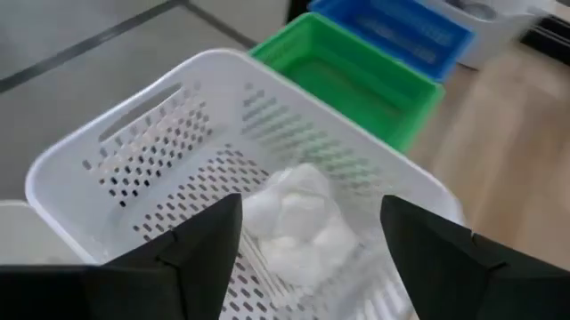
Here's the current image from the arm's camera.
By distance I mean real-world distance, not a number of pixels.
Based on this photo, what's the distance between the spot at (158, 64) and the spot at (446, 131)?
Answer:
52 inches.
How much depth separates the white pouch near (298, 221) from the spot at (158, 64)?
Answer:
45 inches.
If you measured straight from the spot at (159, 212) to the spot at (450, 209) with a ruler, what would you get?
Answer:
8 inches.
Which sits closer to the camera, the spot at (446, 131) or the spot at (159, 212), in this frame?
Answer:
The spot at (159, 212).
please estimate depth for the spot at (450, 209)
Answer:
6 inches.
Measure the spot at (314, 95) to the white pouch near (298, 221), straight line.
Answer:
7 inches.
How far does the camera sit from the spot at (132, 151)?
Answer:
7 inches.
